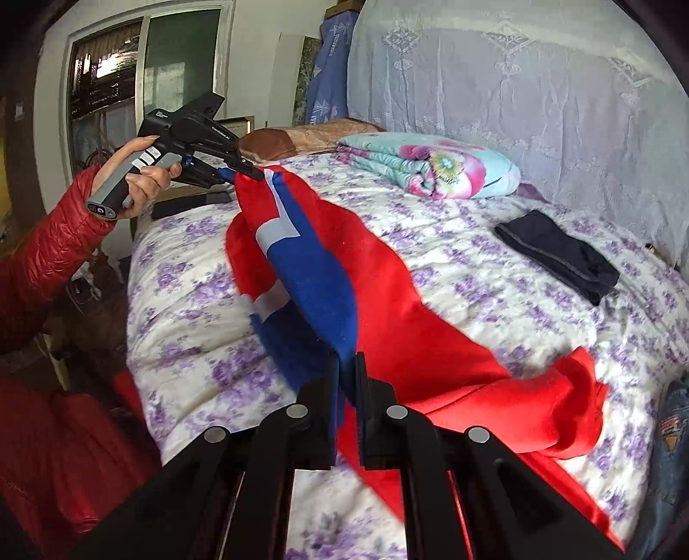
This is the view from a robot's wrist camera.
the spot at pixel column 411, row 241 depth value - 40.3 cm
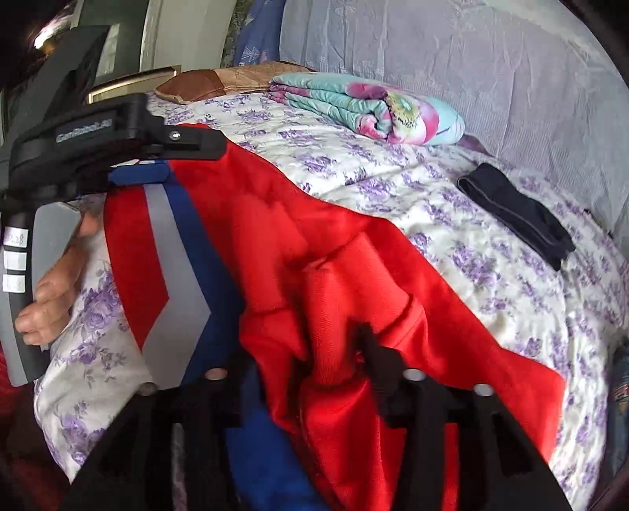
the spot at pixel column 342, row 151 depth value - 30.6 cm
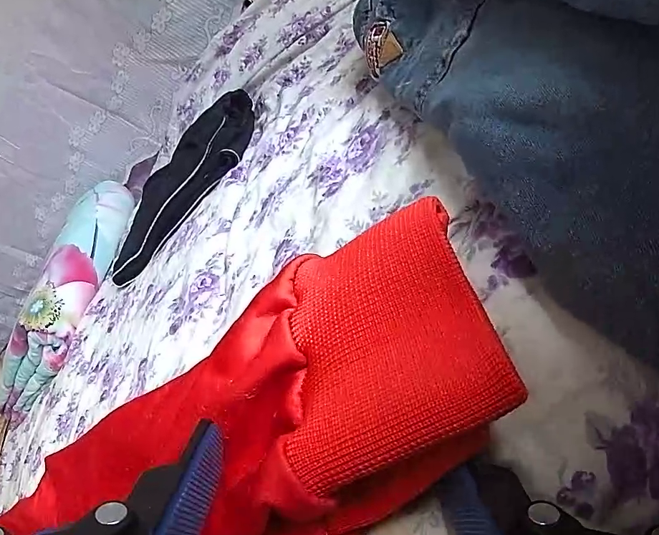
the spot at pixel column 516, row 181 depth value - 11.4 cm
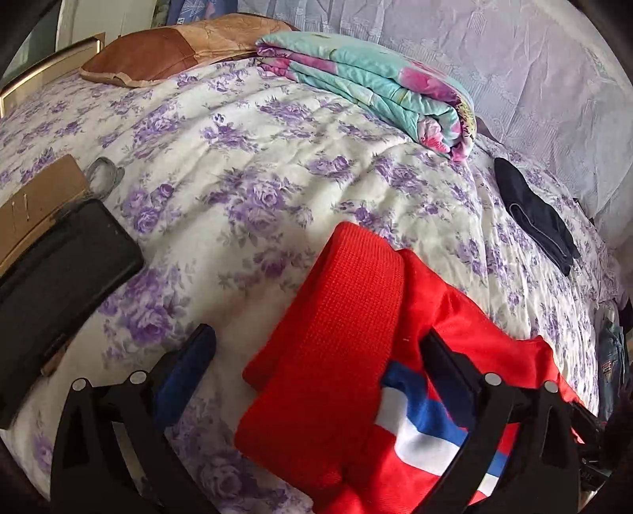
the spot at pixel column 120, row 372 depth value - 7.0 cm
